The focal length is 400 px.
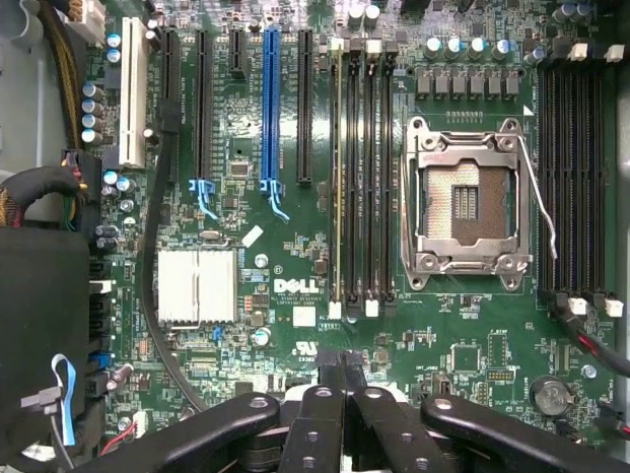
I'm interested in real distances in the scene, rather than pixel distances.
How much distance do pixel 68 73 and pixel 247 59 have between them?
4.05 inches

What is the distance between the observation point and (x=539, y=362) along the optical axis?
0.778 feet

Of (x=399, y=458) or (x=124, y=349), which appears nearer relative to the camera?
(x=399, y=458)

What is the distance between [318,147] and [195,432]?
0.604ft

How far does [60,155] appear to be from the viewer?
0.231 meters

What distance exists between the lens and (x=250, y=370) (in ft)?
0.780

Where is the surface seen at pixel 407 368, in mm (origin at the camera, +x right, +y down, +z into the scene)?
(55, 79, 237)

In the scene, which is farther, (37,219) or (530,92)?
(530,92)

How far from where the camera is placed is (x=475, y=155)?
23.5cm

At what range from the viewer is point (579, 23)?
24.2cm

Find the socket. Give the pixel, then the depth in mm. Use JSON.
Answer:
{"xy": [466, 201], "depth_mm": 237}

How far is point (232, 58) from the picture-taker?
0.771 ft

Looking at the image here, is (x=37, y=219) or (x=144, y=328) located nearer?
(x=37, y=219)

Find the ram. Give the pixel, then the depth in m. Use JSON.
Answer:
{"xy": [339, 165], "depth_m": 0.236}

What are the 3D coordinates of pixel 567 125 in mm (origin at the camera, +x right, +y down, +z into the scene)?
(150, -66, 238)

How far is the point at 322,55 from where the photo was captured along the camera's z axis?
242 millimetres

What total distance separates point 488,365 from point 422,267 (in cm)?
7.2

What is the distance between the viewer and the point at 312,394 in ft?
0.356

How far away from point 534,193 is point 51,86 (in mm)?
287
